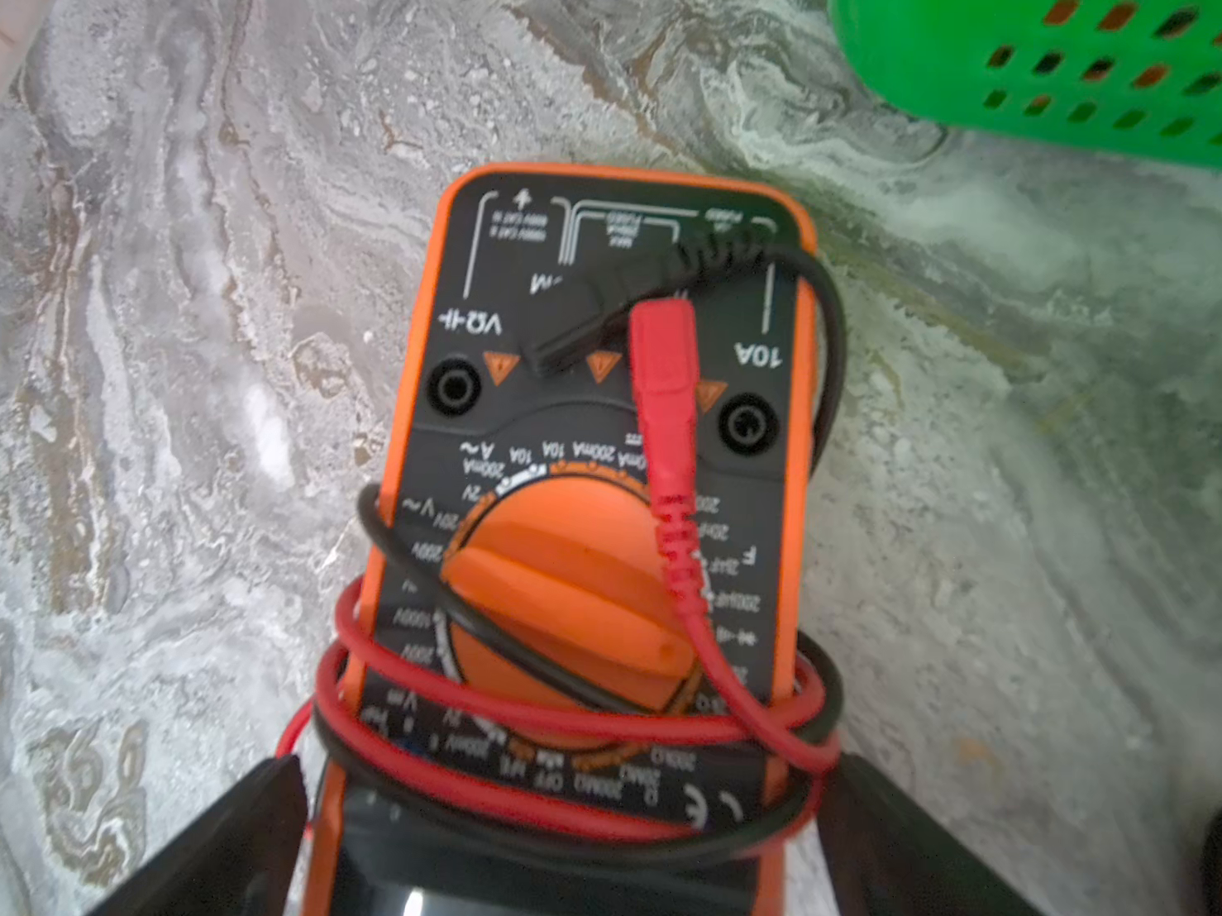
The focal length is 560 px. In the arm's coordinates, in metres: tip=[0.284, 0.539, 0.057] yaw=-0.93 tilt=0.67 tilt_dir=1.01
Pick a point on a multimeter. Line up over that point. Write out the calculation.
Multimeter: at (560, 587)
Going straight down, the gripper lands at: (570, 791)
Error right in the image ≈ 0.000 m
Error up in the image ≈ 0.032 m
Image right, in the arm's axes = (cos(yaw), sin(yaw)) = (cos(-0.93), sin(-0.93)) = (0.598, -0.802)
Image up, in the arm's axes = (-sin(yaw), cos(yaw)) = (0.802, 0.598)
Move = error right × image right + error up × image up = 0.000 × (0.598, -0.802) + 0.032 × (0.802, 0.598) = (0.026, 0.019) m
New position = tip + move = (0.284, 0.539) + (0.026, 0.019) = (0.310, 0.558) m
Length of the move = √(0.026² + 0.019²) = 0.032 m
Lined up to begin with (within 0.02 m)? 0.032 ≥ 0.02, so no
